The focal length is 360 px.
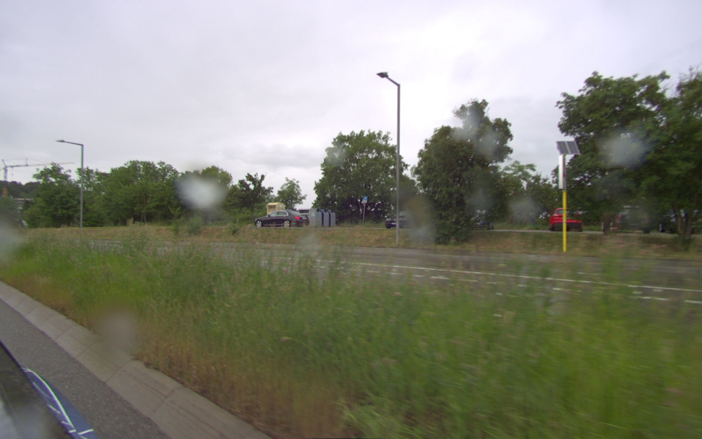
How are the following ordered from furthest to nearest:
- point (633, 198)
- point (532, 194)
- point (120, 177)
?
point (120, 177), point (532, 194), point (633, 198)

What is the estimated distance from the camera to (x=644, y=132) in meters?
12.0

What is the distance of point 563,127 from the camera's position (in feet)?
51.3

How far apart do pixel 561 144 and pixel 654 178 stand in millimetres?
3084

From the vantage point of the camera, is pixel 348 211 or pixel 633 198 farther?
pixel 348 211

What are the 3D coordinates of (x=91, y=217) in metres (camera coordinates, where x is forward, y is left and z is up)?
(51.16, 35.64, 0.10)

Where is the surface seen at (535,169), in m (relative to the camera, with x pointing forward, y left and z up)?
(30.27, -15.74, 3.91)

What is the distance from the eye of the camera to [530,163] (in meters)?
30.6

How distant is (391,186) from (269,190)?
1199 cm

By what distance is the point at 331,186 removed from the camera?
37.4 metres

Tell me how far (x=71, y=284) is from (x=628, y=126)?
17581mm

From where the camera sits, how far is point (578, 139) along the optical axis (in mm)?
15693

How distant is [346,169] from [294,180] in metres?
8.32

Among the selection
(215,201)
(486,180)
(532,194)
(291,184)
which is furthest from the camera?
(291,184)

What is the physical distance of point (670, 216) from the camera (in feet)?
43.2

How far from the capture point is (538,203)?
29494 mm

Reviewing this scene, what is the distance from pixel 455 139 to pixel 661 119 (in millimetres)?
6972

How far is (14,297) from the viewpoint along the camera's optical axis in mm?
7194

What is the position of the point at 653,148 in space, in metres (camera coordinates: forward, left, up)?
(11.84, -10.00, 2.21)

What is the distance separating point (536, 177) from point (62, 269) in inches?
1286

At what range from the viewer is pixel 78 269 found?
25.1ft

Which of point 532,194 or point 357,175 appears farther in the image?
point 357,175

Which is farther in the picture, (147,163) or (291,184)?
(147,163)
